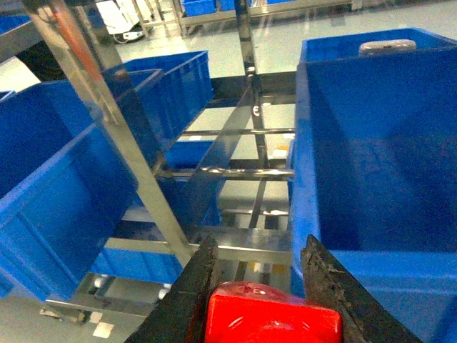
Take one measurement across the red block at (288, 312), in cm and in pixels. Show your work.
Physical size ≈ 3.2 cm
Endpoints: (207, 312), (336, 312)
Size in the image = 336 - 207 = 129 px
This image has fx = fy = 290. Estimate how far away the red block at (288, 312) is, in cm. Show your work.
Distance from the camera = focal length × physical size / size in the image = 290 × 3.2 / 129 = 7.2 cm
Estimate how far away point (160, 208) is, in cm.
38.5
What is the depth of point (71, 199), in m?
0.384
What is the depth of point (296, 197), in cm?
22.6
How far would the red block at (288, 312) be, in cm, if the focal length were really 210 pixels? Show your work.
Distance from the camera = focal length × physical size / size in the image = 210 × 3.2 / 129 = 5.2 cm
